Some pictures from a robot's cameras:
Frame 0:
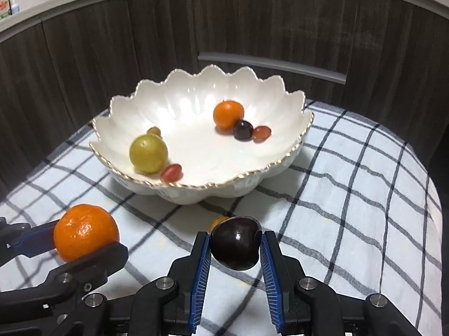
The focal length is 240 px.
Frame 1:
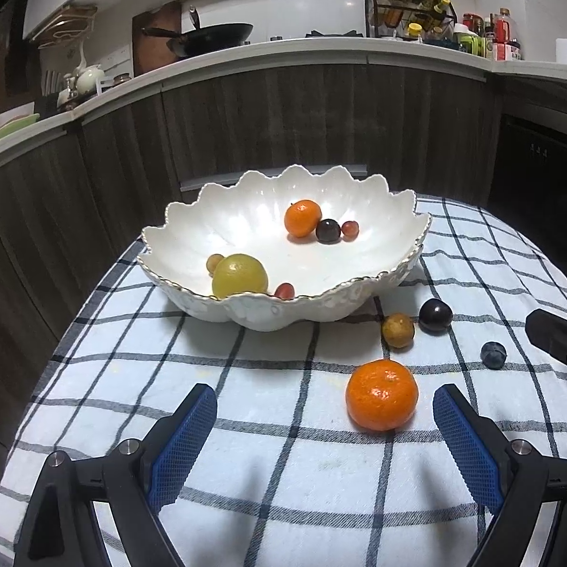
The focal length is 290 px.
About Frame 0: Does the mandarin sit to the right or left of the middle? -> Left.
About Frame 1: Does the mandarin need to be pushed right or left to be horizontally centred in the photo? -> Left.
